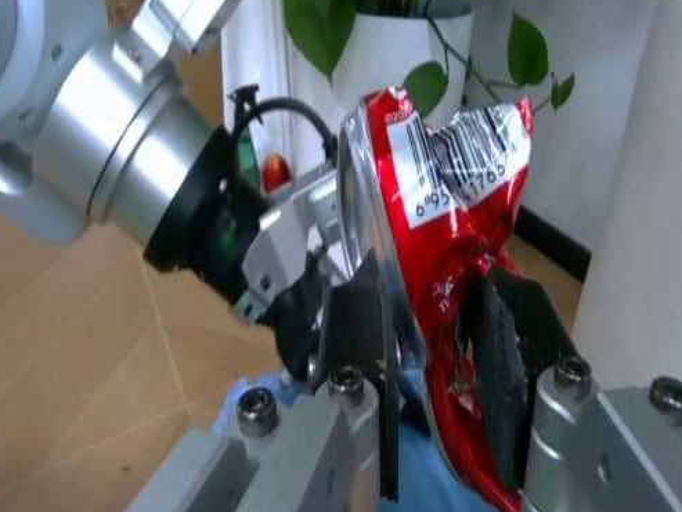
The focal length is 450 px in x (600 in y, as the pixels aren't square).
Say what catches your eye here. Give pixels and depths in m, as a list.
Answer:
- crushed red wrapper (444,273): 0.123 m

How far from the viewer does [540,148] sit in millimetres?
1061

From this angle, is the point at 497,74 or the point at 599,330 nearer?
the point at 599,330

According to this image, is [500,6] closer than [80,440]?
No

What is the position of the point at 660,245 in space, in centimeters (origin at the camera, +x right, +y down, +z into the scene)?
(28.3, -0.7, 37.1)

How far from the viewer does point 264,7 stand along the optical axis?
3.717 feet

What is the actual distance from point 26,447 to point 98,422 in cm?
9.4

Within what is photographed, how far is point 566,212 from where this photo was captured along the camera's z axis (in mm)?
1032

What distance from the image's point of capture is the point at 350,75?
31.94 inches

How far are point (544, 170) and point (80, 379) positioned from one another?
103.3cm

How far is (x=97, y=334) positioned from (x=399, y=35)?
69.0cm

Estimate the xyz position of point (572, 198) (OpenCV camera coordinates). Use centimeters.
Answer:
(54.5, -10.2, 101.1)

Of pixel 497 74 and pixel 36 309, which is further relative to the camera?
pixel 497 74

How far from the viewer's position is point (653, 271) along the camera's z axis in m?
0.379

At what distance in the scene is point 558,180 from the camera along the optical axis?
1.038m

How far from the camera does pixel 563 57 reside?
0.979 m

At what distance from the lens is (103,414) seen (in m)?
0.734
